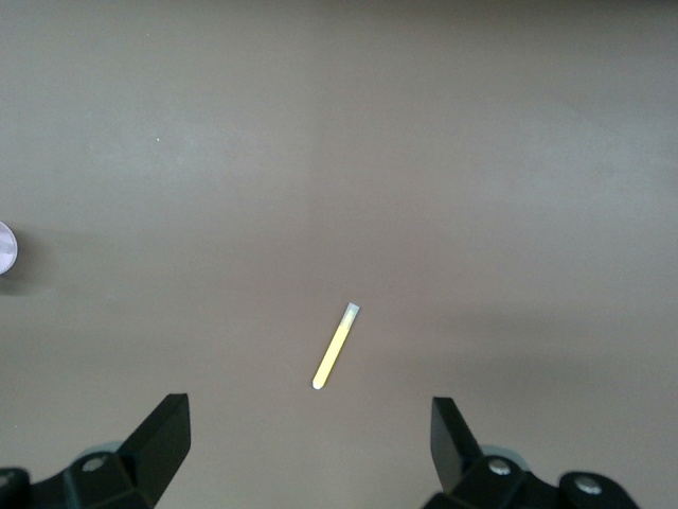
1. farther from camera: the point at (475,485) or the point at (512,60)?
Looking at the point at (475,485) and the point at (512,60), the one further back is the point at (512,60).
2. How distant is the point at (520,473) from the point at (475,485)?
From the point at (475,485) to the point at (520,473) it is 1.3cm.
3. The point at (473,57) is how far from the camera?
The camera sees the point at (473,57) at a depth of 54.1cm.
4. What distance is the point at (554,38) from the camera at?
The estimated depth of the point at (554,38) from the camera is 53.8cm.
